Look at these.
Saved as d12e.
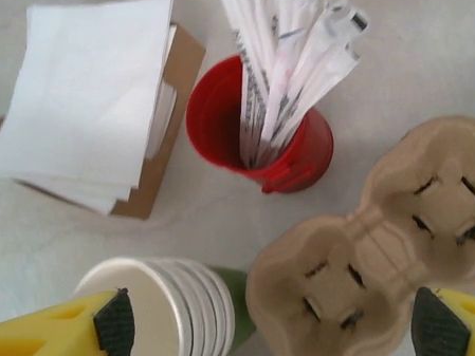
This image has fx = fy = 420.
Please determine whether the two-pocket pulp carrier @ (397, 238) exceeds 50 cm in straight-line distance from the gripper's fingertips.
no
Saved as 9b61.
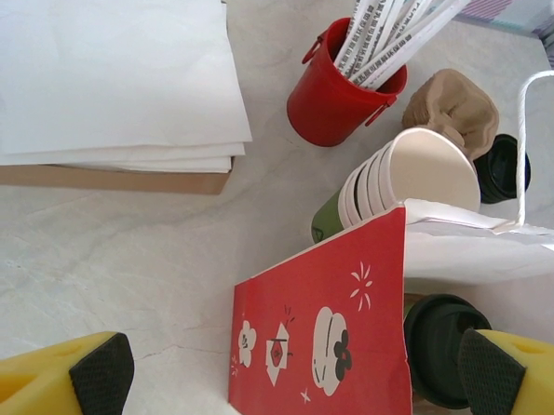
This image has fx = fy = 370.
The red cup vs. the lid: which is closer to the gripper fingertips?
the lid
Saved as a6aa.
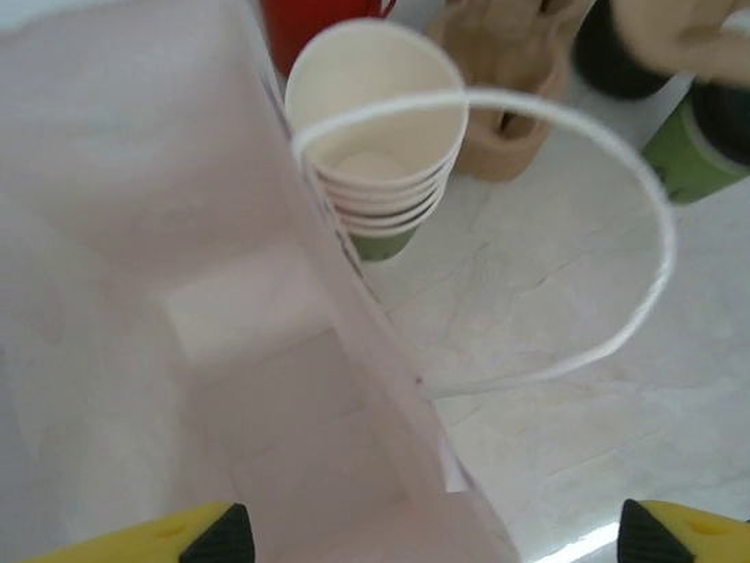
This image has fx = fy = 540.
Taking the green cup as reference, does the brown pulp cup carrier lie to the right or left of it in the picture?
left
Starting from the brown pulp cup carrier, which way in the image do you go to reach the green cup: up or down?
down
